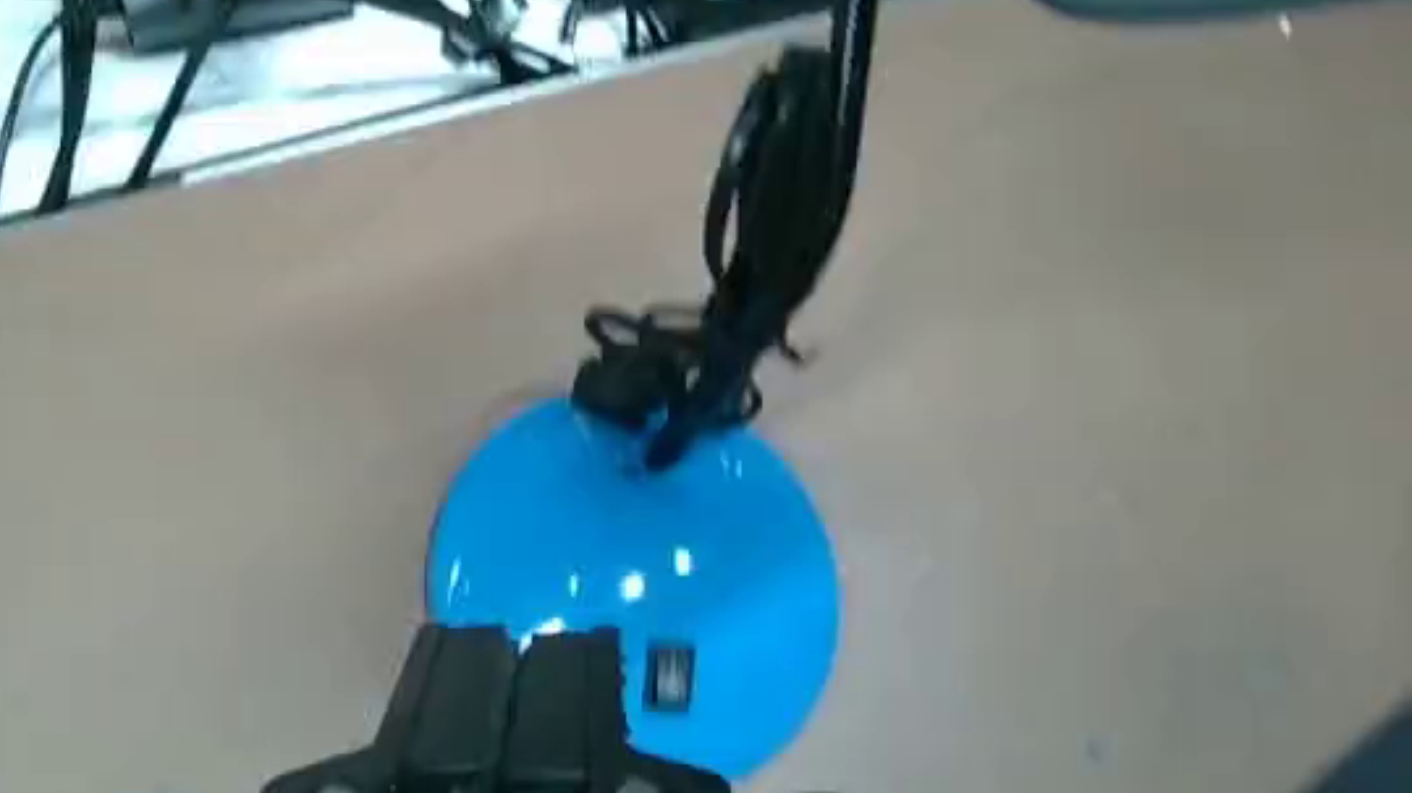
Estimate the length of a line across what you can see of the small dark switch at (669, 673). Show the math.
Physical size ~ 1.9 cm
Endpoints: (666, 711), (672, 643)
Apparent size = sqrt((672 - 666)**2 + (711 - 643)**2) = 68 px
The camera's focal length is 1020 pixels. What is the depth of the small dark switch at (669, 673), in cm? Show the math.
Depth = focal length * physical size / apparent size = 1020 * 1.9 / 68 = 28.5 cm
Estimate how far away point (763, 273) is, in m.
0.238
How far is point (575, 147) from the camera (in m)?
0.418
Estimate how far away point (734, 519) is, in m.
0.354
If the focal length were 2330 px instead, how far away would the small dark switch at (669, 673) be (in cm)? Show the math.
Depth = focal length * physical size / apparent size = 2330 * 1.9 / 68 = 65.1 cm
